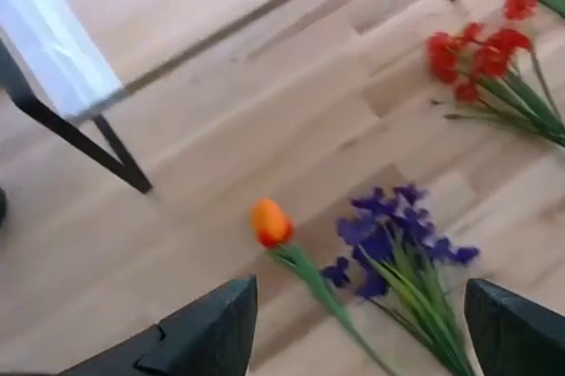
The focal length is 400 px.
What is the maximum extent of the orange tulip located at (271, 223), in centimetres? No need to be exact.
About 4 centimetres.
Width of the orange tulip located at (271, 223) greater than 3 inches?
No
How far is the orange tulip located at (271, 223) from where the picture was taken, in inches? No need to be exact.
14 inches or so.
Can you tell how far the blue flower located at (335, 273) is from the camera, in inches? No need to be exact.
It's roughly 15 inches from the lens.
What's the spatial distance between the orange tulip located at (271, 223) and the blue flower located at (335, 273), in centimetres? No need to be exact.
The distance is about 8 centimetres.
